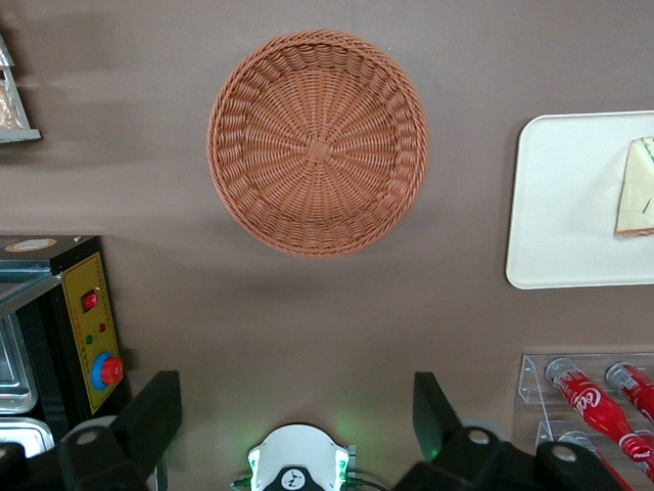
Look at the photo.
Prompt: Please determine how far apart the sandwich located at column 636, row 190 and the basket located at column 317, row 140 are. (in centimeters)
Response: roughly 47.0 cm

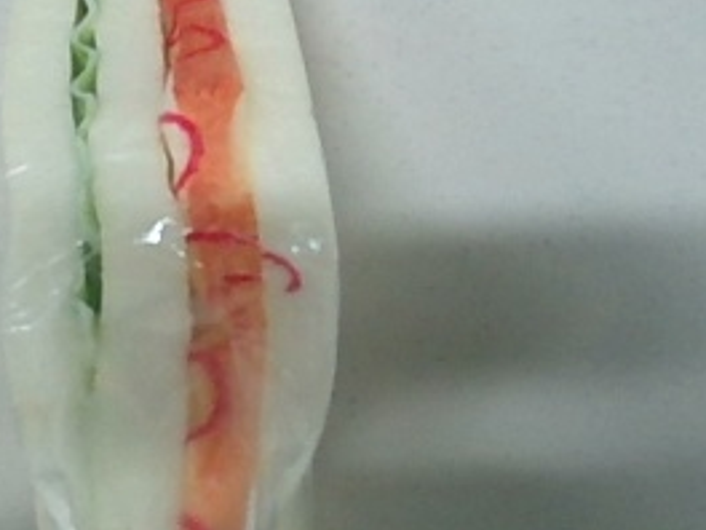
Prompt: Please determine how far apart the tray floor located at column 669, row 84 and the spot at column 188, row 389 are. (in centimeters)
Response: roughly 12.7 cm

